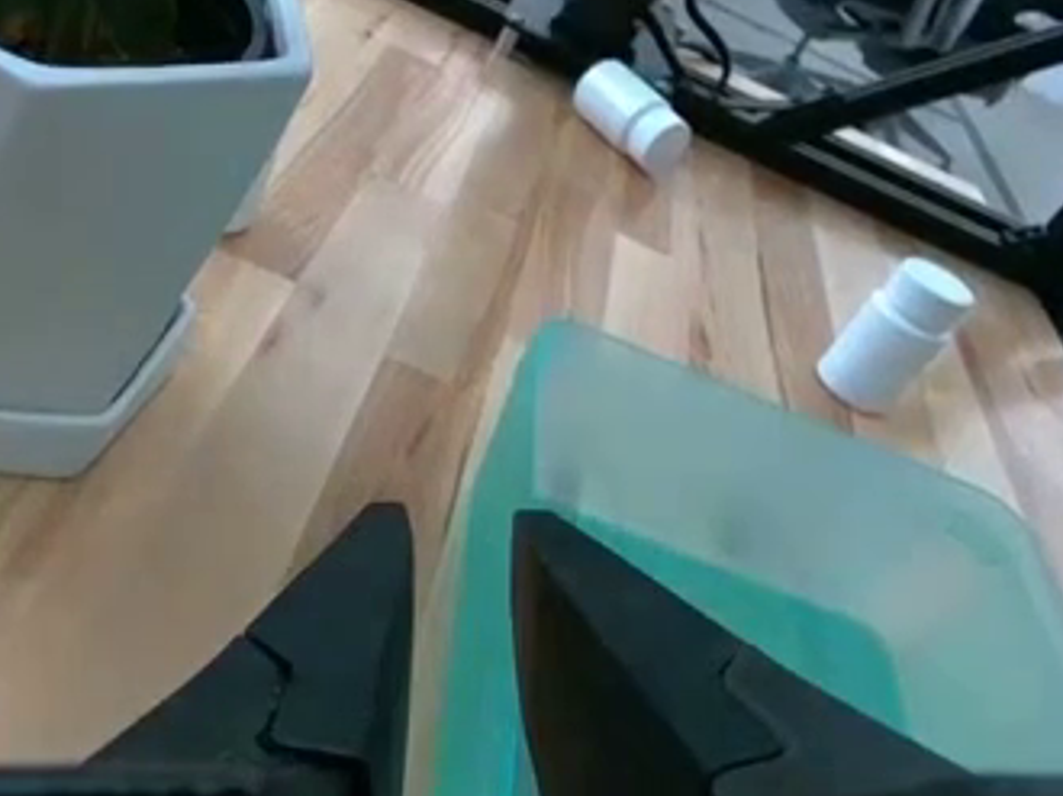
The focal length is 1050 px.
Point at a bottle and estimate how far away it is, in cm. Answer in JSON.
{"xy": [897, 336], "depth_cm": 48.3}
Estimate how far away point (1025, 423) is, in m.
0.59
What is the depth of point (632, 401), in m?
0.36
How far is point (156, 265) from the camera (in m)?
0.27
